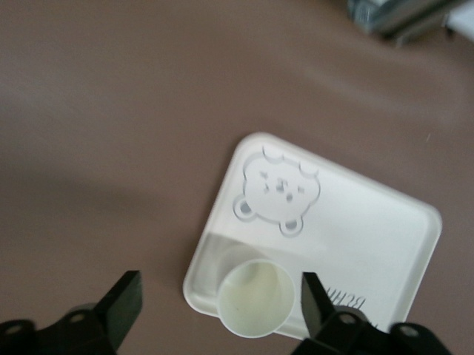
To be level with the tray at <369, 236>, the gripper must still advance 0.214 m.
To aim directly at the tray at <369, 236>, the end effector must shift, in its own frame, down.
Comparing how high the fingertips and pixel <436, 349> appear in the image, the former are higher.
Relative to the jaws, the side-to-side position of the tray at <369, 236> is 0.183 m to the right.
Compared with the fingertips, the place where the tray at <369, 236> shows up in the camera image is higher.
